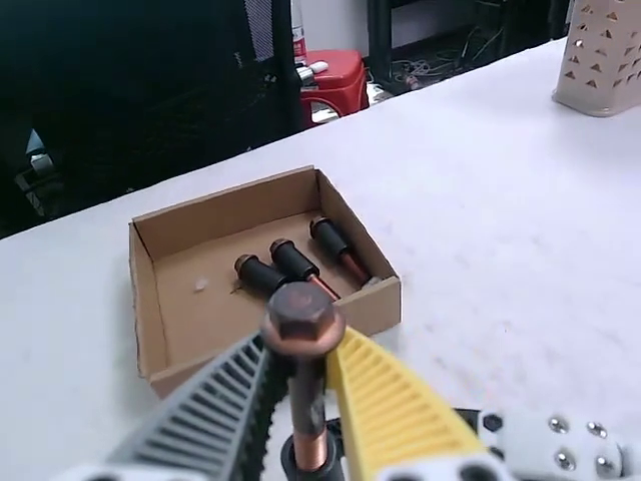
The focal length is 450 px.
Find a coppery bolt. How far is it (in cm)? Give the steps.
Pixel: (301, 313)
Edges: (267, 310), (334, 310)
Apparent size = 334 − 267 = 67 px
Actual size ≈ 1.6 cm
Distance = focal length × actual size / apparent size = 450 × 1.6 / 67 = 10.7 cm
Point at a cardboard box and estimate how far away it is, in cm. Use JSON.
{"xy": [185, 243], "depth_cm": 32.5}
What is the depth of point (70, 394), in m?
0.248
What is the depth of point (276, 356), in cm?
11.1
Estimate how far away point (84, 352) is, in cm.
26.6
